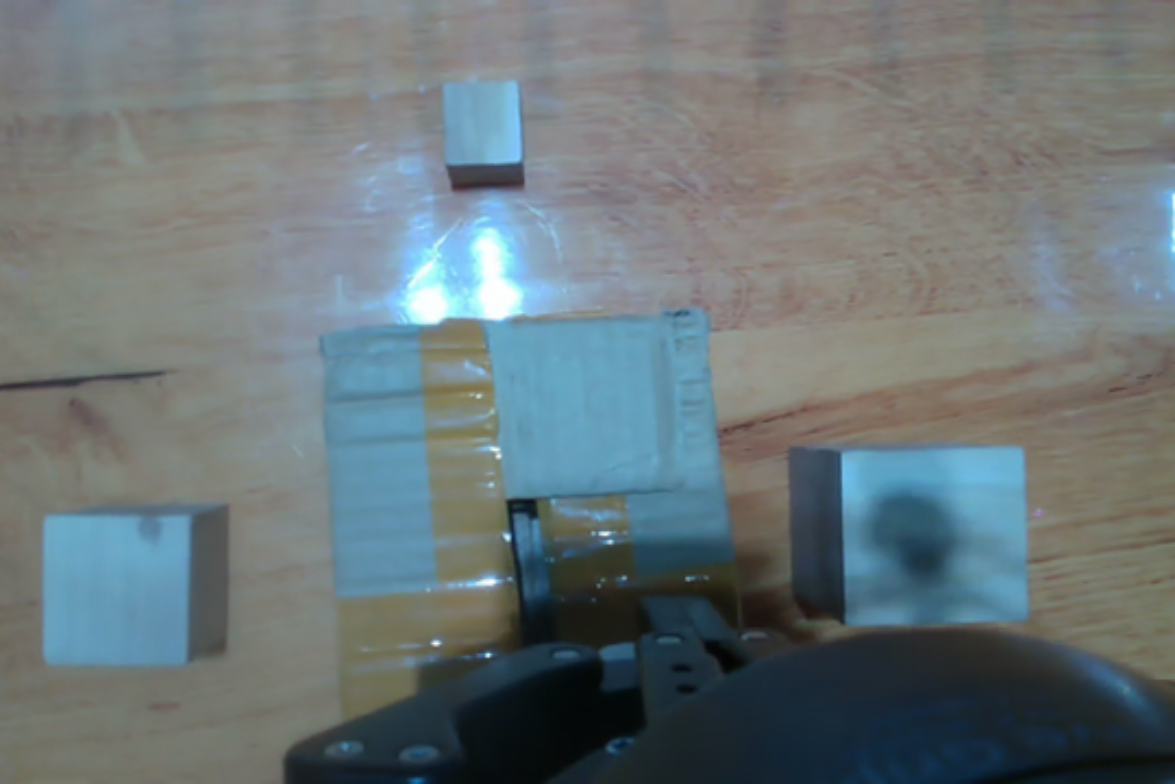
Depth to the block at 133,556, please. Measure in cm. 33 cm.
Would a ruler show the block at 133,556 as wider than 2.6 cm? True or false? True.
